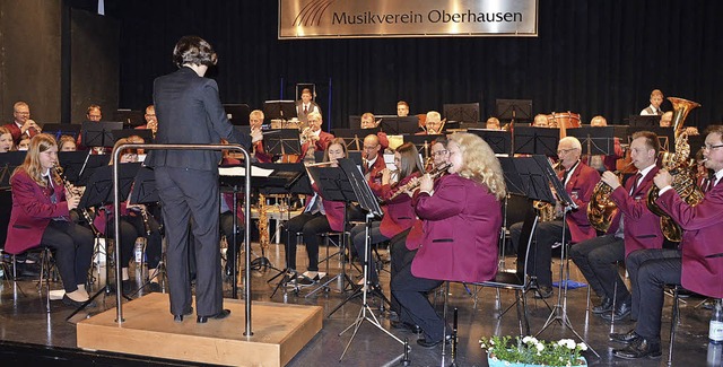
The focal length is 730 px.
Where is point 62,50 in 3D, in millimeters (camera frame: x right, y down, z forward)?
(-5379, -2400, 13117)

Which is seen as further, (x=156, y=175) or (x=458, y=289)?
(x=458, y=289)

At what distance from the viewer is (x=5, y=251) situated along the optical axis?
5.85 m

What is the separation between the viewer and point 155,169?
4262 millimetres

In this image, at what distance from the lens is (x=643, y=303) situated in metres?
4.75

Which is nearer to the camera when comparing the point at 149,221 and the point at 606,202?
the point at 606,202

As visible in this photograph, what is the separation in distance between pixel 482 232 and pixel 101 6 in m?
13.1

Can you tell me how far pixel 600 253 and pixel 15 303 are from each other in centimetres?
474

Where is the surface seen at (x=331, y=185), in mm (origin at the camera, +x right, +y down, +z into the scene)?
(-235, 18, 5719)

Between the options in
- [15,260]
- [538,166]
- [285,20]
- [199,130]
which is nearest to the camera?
[199,130]

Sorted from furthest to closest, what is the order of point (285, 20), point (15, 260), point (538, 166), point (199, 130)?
1. point (285, 20)
2. point (15, 260)
3. point (538, 166)
4. point (199, 130)

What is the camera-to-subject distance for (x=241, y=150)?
4.00 metres

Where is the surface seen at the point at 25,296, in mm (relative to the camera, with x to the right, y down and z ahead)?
(-2872, 965, 6227)

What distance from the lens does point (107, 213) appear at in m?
6.20

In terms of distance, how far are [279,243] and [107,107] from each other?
7.20 meters

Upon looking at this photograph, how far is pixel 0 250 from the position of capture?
625 cm

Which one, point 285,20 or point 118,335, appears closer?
point 118,335

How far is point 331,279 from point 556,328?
7.01 feet

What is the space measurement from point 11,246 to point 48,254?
0.70m

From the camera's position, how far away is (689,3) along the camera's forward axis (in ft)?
41.4

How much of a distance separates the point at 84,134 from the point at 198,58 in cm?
486

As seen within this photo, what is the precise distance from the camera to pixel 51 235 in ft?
19.1

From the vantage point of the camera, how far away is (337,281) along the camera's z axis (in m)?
6.93
